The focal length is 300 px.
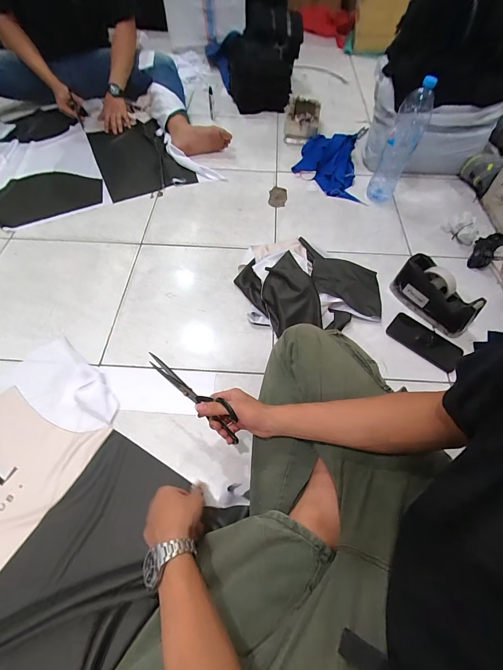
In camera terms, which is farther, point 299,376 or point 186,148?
point 186,148

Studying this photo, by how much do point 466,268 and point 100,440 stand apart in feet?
3.34

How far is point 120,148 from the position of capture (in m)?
1.17

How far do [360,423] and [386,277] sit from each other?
0.59m

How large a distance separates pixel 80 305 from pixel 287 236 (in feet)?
2.02

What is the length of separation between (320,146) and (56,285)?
3.192 ft

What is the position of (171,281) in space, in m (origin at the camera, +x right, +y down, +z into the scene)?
(-0.215, -0.144, 0.811)

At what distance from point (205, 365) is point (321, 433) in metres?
0.33

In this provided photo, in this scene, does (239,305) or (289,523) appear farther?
(239,305)

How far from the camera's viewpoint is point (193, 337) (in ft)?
2.42

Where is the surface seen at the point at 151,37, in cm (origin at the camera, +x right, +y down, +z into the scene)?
(-53.5, -159.7, 162.5)

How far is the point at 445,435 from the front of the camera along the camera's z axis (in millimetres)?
417

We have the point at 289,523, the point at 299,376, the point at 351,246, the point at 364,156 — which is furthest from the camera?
the point at 364,156

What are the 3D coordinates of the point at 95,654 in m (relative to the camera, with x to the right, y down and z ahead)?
(-0.228, 0.467, 0.443)

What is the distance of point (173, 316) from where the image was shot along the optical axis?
764 millimetres

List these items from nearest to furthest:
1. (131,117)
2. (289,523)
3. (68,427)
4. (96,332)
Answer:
(289,523)
(68,427)
(96,332)
(131,117)

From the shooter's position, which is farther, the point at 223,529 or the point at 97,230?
the point at 97,230

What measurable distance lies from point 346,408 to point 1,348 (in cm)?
77.1

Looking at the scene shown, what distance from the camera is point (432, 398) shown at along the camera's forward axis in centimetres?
43.8

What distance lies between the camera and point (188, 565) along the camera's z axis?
1.218 feet

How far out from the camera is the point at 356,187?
3.356 ft

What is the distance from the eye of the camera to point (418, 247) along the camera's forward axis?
34.53 inches

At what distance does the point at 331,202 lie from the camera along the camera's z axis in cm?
98.7
